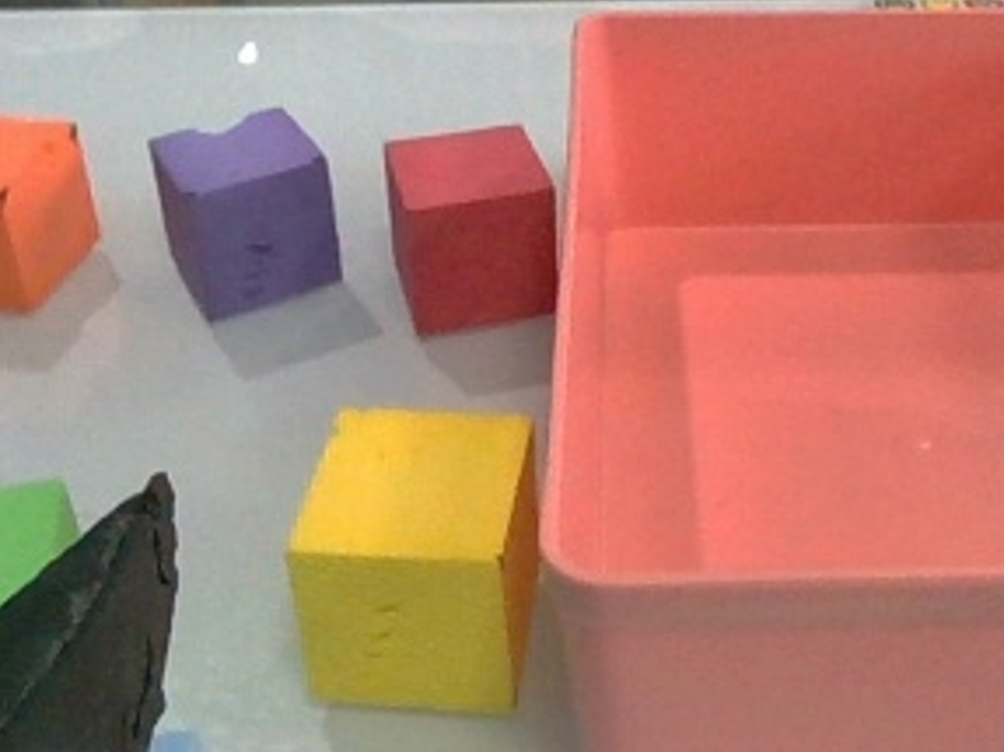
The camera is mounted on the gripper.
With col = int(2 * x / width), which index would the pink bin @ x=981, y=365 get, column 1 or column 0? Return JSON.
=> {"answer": "column 1"}
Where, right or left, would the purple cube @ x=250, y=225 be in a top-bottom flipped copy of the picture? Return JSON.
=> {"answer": "left"}
